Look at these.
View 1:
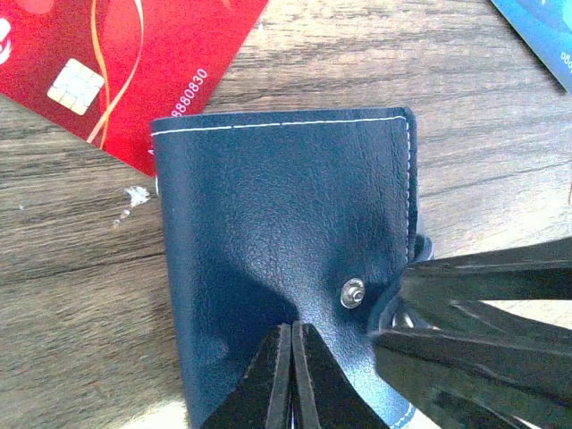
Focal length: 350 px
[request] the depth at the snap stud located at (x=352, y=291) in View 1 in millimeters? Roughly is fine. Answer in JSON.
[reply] {"value_mm": 101}
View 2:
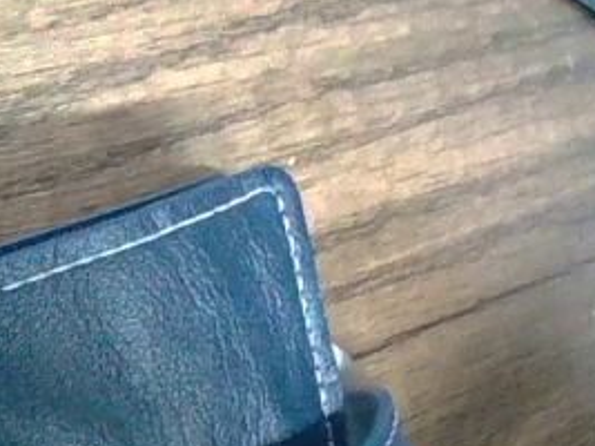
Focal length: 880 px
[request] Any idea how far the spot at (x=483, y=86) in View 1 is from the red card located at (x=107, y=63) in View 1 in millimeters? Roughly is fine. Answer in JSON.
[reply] {"value_mm": 139}
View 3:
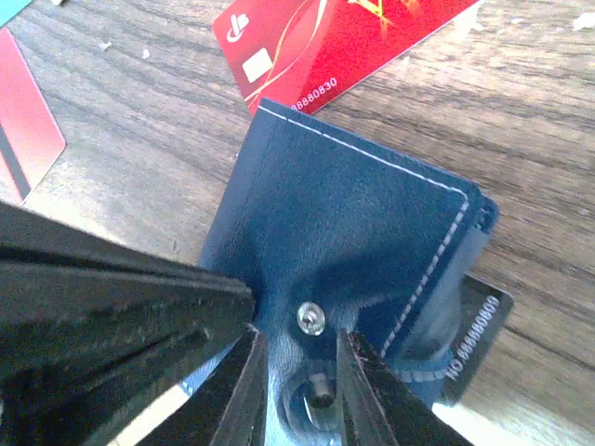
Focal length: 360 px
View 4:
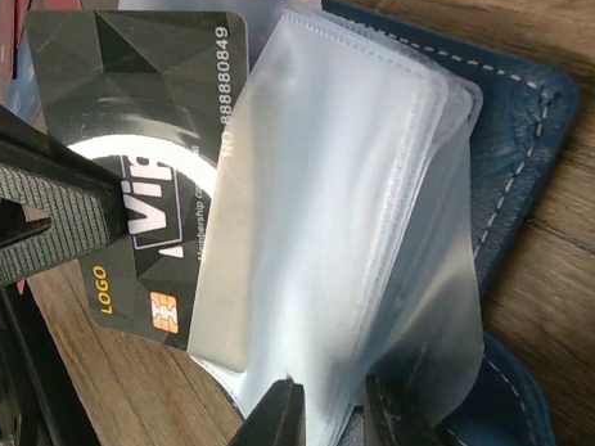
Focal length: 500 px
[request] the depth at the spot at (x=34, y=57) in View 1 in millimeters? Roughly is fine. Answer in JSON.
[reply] {"value_mm": 79}
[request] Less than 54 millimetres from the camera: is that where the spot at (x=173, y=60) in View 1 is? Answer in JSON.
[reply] {"value": false}
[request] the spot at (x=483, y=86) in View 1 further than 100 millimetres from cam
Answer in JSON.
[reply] {"value": true}
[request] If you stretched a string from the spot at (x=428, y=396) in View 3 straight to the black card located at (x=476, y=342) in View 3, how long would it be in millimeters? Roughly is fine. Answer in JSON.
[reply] {"value_mm": 21}
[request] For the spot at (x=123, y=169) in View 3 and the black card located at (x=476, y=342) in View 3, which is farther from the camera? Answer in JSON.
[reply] {"value": "spot at (x=123, y=169) in View 3"}
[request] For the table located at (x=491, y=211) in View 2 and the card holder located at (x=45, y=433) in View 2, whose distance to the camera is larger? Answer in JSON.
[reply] {"value": "table"}
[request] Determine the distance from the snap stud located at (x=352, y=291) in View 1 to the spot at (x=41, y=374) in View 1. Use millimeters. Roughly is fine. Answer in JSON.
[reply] {"value_mm": 83}
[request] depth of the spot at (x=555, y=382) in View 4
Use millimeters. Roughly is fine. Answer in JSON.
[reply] {"value_mm": 74}
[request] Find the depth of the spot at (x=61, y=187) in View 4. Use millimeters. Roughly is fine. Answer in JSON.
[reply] {"value_mm": 122}
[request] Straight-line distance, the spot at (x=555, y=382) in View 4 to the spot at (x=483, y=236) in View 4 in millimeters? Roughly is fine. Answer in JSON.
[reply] {"value_mm": 25}
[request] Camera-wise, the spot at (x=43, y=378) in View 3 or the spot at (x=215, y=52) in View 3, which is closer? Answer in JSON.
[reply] {"value": "spot at (x=43, y=378) in View 3"}
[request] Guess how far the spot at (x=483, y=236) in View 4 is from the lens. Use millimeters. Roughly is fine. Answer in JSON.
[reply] {"value_mm": 79}
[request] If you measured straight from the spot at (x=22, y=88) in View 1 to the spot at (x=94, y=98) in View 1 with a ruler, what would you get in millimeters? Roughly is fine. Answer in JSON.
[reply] {"value_mm": 14}
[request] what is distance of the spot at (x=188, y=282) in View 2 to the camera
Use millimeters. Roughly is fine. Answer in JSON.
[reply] {"value_mm": 111}
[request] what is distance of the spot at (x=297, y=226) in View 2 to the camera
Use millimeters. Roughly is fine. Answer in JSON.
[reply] {"value_mm": 121}
